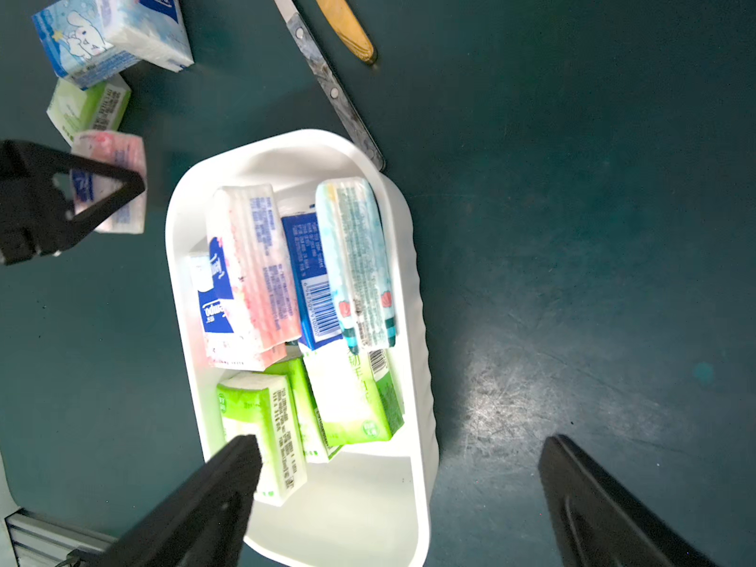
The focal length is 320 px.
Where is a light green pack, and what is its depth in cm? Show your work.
Pixel: (353, 386)
Endpoints: (316, 402), (392, 382)
Span in the image = √((392 - 316)² + (402 - 382)²) = 79 px
Real span ≈ 5.5 cm
Distance from the camera = focal length × real span / span in the image = 320 × 5.5 / 79 = 22.3 cm
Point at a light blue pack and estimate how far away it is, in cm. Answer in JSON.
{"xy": [85, 60], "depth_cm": 25.7}
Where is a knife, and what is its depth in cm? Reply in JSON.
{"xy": [334, 91], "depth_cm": 22.1}
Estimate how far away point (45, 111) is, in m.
0.364
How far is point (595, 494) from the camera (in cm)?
7.2
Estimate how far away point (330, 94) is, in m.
0.222
